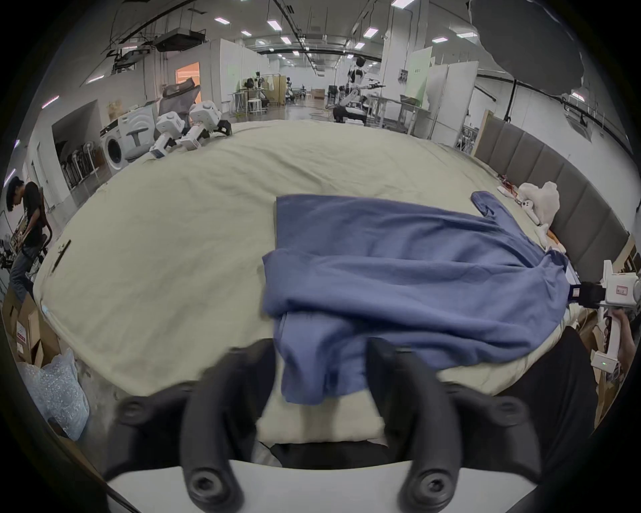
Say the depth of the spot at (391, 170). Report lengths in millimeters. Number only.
417
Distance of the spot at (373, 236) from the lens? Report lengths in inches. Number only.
9.2
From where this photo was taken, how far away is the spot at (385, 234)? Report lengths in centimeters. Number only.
24.0
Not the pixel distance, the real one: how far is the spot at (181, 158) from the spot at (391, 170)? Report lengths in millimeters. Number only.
645
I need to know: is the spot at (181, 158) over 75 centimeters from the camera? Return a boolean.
False
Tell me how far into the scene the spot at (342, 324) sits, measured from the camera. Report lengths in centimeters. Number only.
14.9
